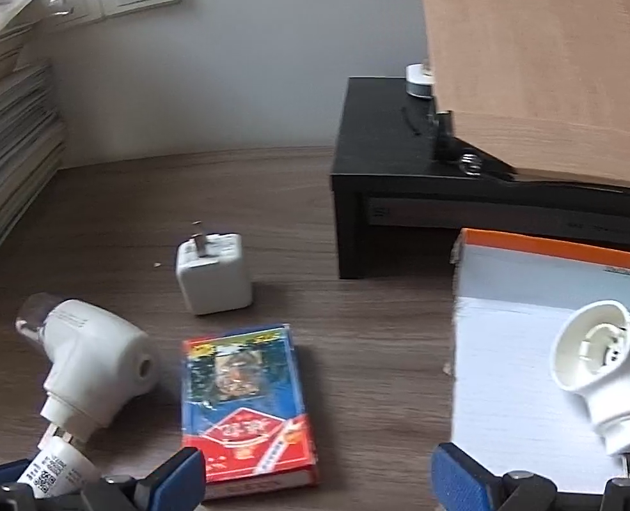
Is the spot at pixel (571,98) more in the foreground than the spot at pixel (170,228)?
A. No B. Yes
B
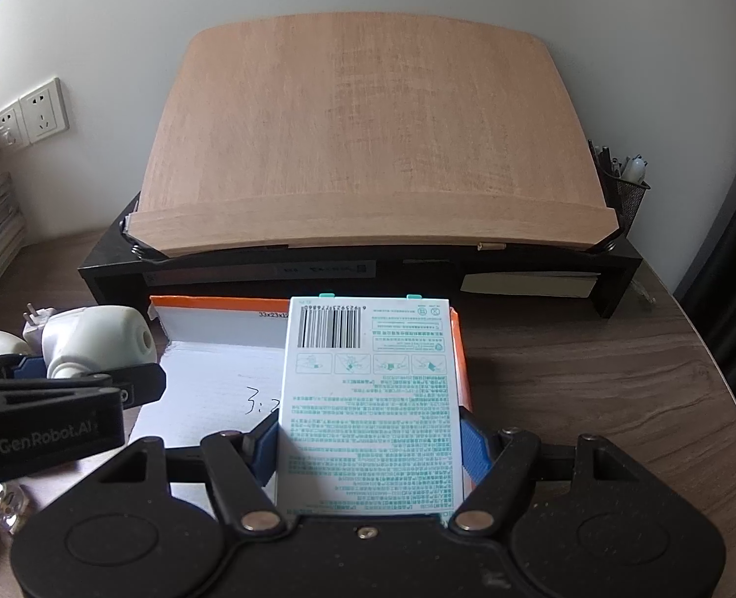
Is the spot at pixel (257,363) more in the foreground than the spot at pixel (558,325)?
A. Yes B. No
A
